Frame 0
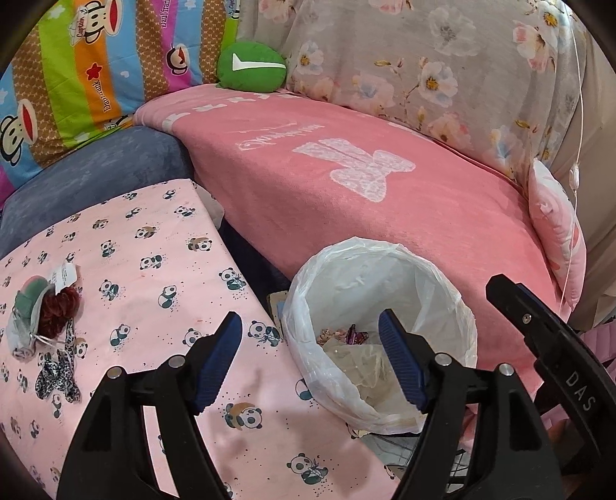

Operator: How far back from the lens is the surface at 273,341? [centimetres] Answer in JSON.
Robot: {"result_cm": 23.2}
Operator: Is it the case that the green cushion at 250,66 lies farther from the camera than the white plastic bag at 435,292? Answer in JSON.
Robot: {"result": true}
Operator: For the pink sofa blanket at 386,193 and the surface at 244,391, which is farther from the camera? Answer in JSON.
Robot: {"result": "pink sofa blanket at 386,193"}
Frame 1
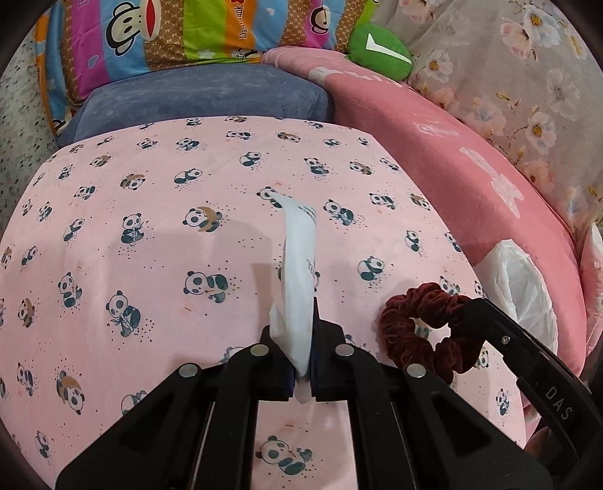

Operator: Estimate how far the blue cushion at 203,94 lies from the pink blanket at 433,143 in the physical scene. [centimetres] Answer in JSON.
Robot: {"result_cm": 52.6}
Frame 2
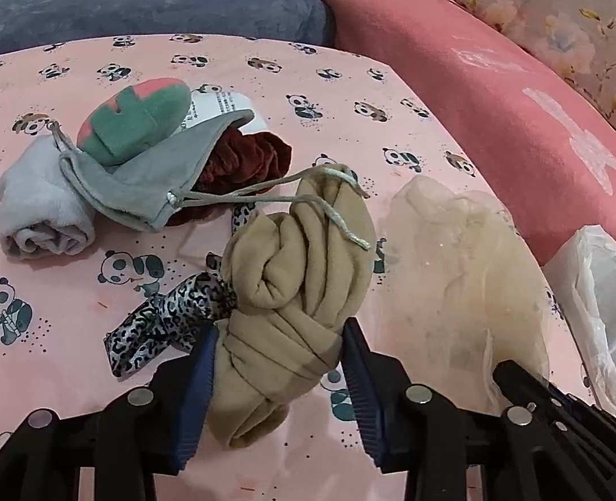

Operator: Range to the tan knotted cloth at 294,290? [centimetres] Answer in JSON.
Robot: {"result_cm": 11.4}
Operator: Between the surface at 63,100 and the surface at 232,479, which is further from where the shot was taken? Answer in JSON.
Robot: {"result": "surface at 63,100"}
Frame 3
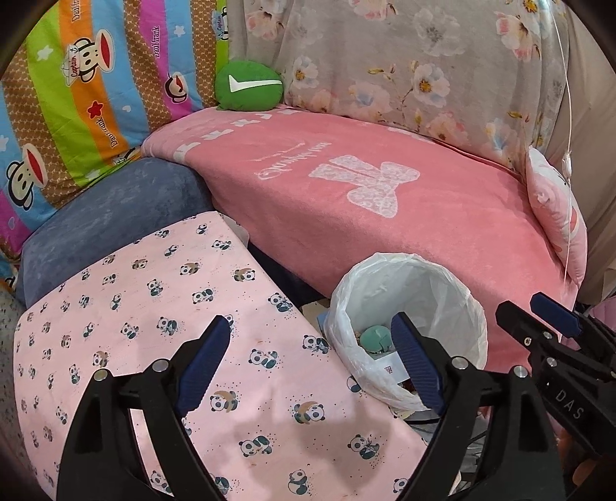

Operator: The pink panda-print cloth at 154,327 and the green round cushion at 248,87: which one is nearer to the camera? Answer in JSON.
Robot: {"result": "pink panda-print cloth"}
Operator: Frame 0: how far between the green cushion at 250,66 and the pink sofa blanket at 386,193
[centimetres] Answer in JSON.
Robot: {"result_cm": 98.5}
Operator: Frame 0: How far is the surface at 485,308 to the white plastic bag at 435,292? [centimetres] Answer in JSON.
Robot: {"result_cm": 9.6}
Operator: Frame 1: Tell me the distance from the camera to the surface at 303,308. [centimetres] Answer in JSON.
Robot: {"result_cm": 8.2}
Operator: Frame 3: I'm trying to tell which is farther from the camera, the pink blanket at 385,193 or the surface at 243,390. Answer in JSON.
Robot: {"result": "pink blanket at 385,193"}
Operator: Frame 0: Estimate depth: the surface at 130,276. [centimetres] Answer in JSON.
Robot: {"result_cm": 24.7}
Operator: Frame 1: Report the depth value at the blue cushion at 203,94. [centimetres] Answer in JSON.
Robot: {"result_cm": 41.4}
